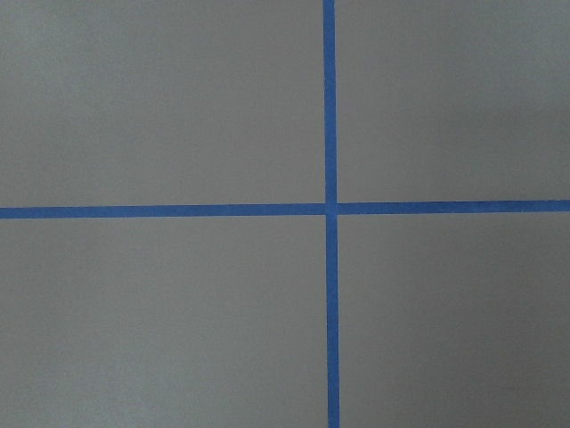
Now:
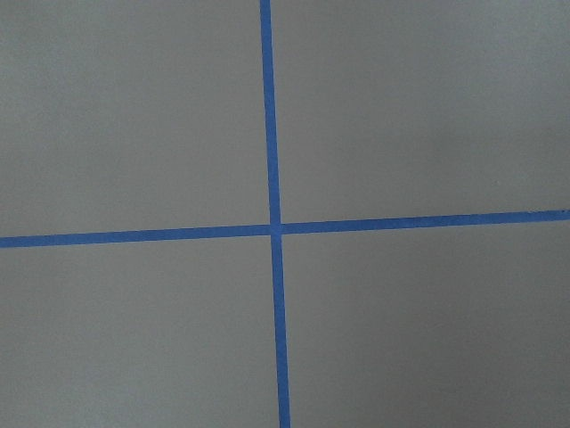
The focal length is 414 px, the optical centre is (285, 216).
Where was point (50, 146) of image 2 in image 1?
[93, 112]
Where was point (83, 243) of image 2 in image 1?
[126, 216]
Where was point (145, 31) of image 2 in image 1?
out of view
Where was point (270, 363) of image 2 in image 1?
[320, 351]
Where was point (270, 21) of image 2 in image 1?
out of view
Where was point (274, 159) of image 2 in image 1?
[332, 132]
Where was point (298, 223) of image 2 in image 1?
[356, 203]
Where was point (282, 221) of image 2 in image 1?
[339, 200]
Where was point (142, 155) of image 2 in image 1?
[191, 124]
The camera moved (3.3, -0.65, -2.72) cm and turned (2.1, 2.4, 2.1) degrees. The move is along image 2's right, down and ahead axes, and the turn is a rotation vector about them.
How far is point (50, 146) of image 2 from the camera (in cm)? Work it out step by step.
In image 1: (93, 112)
Lens distortion: small
Corrected for the turn = (93, 112) rotated by (-2.1, -2.4, -2.1) degrees = (70, 133)
Shift in x = 70 - 50 = 20 px
Pixels from centre = 70 - 285 = -215 px
Depth = (focal length * move right - pixels from centre * move ahead) / shift = (414 * 3.3 - (-215) * (-2.72)) / 20 = (1366.2 - 584.8) / 20 = 781.4 / 20 = 39.1 cm
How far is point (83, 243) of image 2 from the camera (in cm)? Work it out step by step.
In image 1: (126, 216)
Lens distortion: small
Corrected for the turn = (126, 216) rotated by (-2.1, -2.4, -2.1) degrees = (106, 238)
Shift in x = 106 - 83 = 23 px
Pixels from centre = 106 - 285 = -179 px
Depth = (focal length * move right - pixels from centre * move ahead) / shift = (414 * 3.3 - (-179) * (-2.72)) / 23 = (1366.2 - 486.88) / 23 = 879.32 / 23 = 38.2 cm
